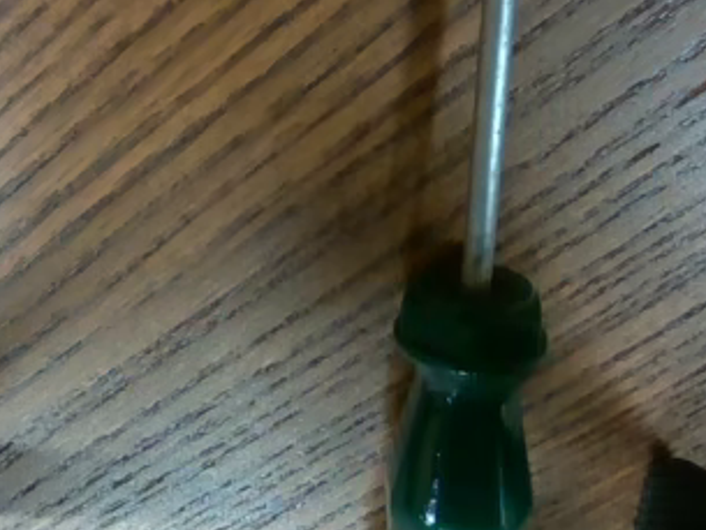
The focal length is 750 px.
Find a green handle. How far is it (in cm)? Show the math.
Pixel: (471, 334)
Edges: (402, 443), (524, 451)
Size in the image = sqrt((524 - 402)**2 + (451 - 443)**2) = 122 px
Actual size ~ 1.3 cm
Depth = focal length * actual size / size in the image = 750 * 1.3 / 122 = 8.0 cm
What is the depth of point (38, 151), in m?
0.083
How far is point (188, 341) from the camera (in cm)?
9.1
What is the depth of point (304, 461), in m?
0.096
